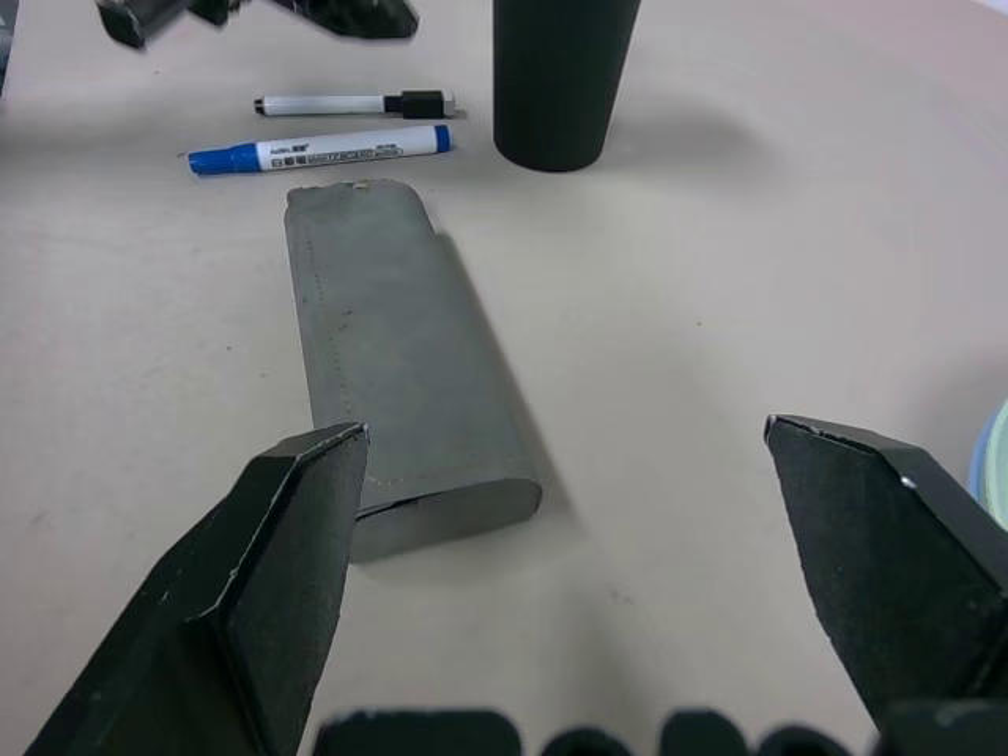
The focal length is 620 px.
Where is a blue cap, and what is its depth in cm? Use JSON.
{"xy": [240, 158], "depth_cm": 28.8}
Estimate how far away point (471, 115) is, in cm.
34.3
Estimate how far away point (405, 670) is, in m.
0.155
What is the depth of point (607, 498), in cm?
19.3
